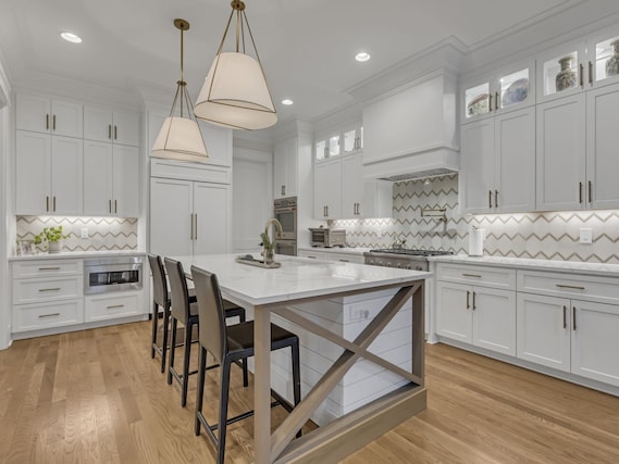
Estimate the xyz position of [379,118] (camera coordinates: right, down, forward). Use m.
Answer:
(0.84, -1.35, 4.06)

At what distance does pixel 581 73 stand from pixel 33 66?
5.30m

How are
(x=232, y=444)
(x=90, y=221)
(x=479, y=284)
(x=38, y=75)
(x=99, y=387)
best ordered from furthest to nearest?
1. (x=90, y=221)
2. (x=38, y=75)
3. (x=479, y=284)
4. (x=99, y=387)
5. (x=232, y=444)

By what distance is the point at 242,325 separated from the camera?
6.96ft

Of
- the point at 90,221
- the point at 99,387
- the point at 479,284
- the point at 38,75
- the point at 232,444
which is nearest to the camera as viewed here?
the point at 232,444

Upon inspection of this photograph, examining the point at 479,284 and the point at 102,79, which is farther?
the point at 102,79

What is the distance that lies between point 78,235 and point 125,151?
126 centimetres

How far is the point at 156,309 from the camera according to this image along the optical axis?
3.15 metres

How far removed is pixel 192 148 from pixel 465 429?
9.44 ft

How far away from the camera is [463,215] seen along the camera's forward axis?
145 inches

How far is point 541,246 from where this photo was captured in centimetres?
318

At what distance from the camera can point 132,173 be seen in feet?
15.5

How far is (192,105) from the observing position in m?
4.70

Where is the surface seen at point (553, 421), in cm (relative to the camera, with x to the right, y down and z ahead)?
(153, 119, 210)

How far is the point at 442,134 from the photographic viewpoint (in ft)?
11.2

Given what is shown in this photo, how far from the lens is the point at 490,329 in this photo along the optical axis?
306 centimetres

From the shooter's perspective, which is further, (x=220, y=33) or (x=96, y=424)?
(x=220, y=33)

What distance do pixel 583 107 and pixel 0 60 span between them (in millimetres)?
5281

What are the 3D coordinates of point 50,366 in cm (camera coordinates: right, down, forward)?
(-226, 118, 305)

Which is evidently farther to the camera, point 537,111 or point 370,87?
point 370,87

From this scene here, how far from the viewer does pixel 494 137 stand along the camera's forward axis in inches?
129

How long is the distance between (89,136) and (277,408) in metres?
4.13

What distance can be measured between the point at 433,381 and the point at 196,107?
2642mm
